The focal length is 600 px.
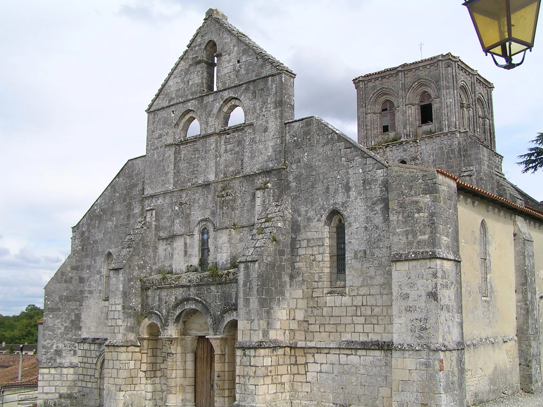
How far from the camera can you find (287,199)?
634 inches

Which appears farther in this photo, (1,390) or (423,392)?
(1,390)

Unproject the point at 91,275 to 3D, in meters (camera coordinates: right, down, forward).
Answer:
(-6.68, 2.69, 22.12)

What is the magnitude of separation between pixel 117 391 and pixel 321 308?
23.1ft

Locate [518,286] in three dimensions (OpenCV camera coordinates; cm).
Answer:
(743, 250, 1795)

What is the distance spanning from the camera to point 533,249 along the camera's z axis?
1867 centimetres

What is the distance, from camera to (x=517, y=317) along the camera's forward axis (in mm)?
17734

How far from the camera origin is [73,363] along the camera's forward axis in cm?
2178

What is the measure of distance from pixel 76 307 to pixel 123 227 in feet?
12.6

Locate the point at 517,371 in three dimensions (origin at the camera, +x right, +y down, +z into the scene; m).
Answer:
(7.07, 4.82, 17.12)

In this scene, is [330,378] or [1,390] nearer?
[330,378]

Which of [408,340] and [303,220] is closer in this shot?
[408,340]

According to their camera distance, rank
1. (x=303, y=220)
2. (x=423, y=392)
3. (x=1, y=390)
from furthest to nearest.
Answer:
(x=1, y=390) → (x=303, y=220) → (x=423, y=392)

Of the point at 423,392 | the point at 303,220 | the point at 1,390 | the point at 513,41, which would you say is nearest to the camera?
the point at 513,41

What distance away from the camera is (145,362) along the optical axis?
18.2 m

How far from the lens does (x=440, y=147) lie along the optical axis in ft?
83.3

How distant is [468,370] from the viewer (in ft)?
47.6

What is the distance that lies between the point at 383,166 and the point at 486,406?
6.31m

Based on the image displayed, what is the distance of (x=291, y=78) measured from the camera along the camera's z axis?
17.2 metres

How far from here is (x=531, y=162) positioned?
3025 cm

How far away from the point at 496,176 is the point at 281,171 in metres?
11.8

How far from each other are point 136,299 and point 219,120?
6124mm

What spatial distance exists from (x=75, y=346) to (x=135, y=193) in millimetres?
6253
